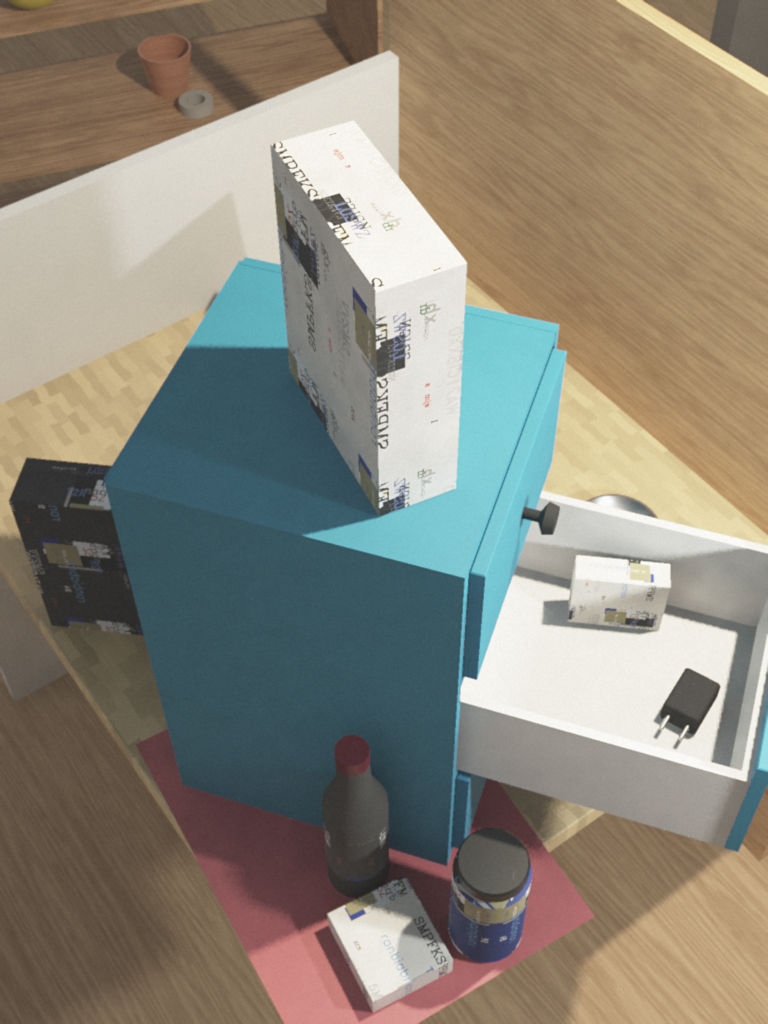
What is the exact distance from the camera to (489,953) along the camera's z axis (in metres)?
1.231

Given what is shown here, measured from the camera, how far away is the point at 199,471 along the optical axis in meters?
1.022

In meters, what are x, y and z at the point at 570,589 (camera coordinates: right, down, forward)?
(0.180, 0.075, 1.301)

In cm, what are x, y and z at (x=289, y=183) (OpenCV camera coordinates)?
(-6.4, -22.2, 91.2)

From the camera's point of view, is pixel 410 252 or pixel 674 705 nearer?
pixel 410 252

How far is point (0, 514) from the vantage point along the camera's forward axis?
5.273 feet

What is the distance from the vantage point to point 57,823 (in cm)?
200.6

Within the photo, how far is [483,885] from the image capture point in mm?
1148

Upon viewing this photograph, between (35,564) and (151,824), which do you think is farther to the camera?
(151,824)

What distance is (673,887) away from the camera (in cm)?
193.3

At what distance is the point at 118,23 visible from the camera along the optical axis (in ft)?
11.219

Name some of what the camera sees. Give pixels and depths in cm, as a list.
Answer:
- box (389, 943): 123.8 cm
- charger (689, 702): 120.9 cm

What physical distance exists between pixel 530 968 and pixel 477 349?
1.081 m

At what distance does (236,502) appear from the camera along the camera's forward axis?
100.2 cm

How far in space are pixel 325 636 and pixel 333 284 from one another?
1.004 ft

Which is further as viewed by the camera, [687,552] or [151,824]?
[151,824]

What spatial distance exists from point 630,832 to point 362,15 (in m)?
1.398

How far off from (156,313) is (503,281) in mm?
463
